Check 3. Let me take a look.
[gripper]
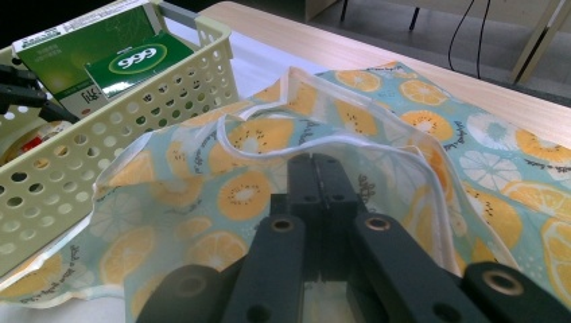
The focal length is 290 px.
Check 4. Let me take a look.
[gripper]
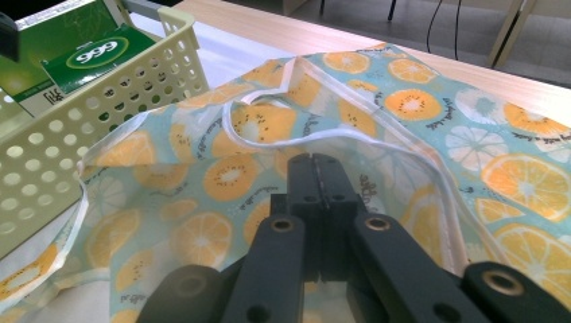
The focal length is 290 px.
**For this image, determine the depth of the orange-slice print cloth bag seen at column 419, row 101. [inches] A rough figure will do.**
10 inches

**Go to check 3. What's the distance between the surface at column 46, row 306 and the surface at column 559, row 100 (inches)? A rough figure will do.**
62 inches

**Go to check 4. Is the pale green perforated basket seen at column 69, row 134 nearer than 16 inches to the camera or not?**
yes

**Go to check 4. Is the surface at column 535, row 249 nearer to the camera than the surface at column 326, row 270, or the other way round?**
the surface at column 326, row 270

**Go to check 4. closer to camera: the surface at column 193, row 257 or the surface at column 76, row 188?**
the surface at column 193, row 257

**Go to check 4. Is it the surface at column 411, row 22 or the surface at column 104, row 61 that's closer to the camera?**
the surface at column 104, row 61

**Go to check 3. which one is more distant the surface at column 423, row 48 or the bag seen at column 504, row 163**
the surface at column 423, row 48

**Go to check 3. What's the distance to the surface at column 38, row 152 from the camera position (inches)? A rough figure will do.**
8 inches

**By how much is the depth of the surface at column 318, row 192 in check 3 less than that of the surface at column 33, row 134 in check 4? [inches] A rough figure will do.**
5 inches

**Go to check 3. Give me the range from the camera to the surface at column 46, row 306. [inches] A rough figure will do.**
8 inches

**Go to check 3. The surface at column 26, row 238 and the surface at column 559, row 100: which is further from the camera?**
the surface at column 559, row 100

